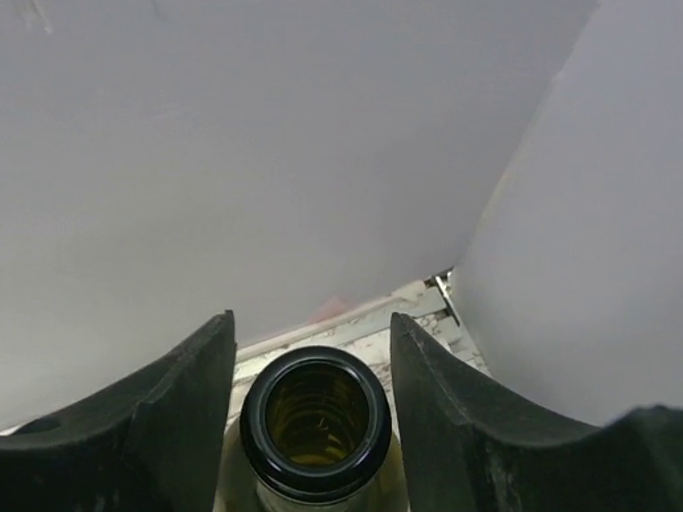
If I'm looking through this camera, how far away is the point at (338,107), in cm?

Approximately 22.9 cm

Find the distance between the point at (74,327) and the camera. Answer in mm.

Approximately 295 mm

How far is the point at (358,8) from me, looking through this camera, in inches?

Approximately 7.4 in

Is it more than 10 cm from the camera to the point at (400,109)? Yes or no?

Yes

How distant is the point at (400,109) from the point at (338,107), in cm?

Approximately 3.4 cm

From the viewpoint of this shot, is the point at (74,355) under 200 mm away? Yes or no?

No

